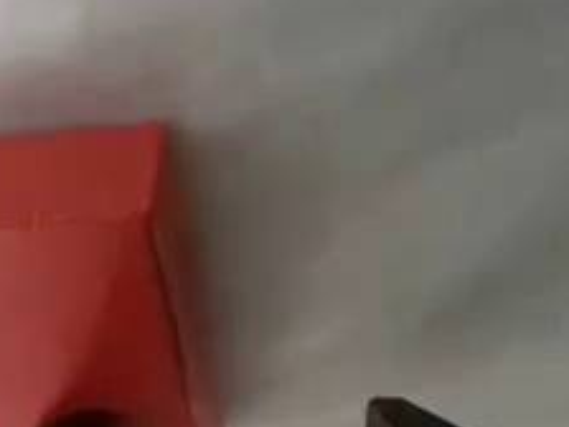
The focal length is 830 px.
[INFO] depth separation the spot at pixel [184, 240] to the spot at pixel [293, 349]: 21 millimetres
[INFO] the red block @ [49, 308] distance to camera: 84 millimetres
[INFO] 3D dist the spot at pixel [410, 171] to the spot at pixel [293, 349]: 34 millimetres
